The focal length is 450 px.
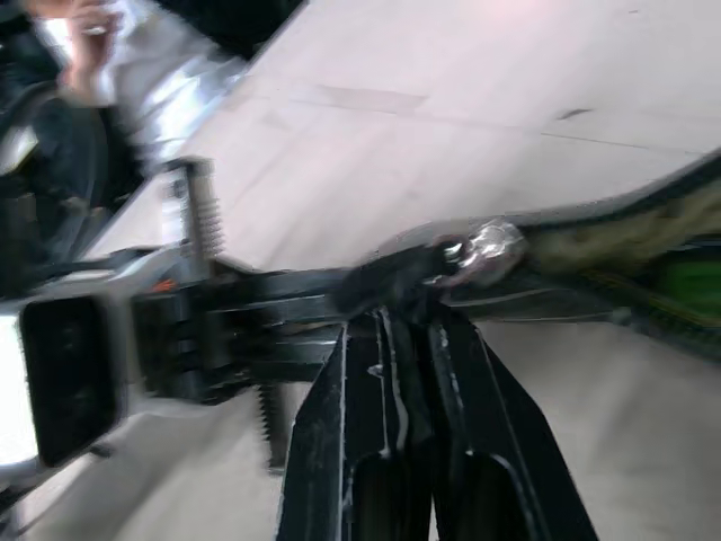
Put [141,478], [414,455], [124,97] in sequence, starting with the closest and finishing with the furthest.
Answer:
[414,455]
[141,478]
[124,97]

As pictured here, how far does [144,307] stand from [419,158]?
19.6cm

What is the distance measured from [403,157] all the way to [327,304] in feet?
0.628

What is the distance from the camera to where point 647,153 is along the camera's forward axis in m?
0.197

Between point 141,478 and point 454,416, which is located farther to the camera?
point 141,478

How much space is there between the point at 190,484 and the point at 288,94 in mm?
347

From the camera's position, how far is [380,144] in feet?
0.993

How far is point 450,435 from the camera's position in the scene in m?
0.060

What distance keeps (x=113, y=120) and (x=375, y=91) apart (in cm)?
77.8

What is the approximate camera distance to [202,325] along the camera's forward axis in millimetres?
130

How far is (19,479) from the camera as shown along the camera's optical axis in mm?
105

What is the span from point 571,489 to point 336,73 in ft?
1.319

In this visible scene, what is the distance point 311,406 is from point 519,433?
0.030 m

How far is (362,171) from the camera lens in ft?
0.974

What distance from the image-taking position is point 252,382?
0.141 meters

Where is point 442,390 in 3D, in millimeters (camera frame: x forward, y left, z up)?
(67, -13, -18)

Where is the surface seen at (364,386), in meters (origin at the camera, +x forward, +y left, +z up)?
(0.066, -0.001, -0.017)

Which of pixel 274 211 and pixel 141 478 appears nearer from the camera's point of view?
pixel 141 478

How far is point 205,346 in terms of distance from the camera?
0.130 m

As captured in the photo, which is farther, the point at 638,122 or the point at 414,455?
the point at 638,122

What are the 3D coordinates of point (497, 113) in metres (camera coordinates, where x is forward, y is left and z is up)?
(0.260, -0.083, 0.095)

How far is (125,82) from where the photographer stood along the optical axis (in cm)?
89.9

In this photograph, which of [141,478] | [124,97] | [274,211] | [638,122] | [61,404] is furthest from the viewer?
[124,97]
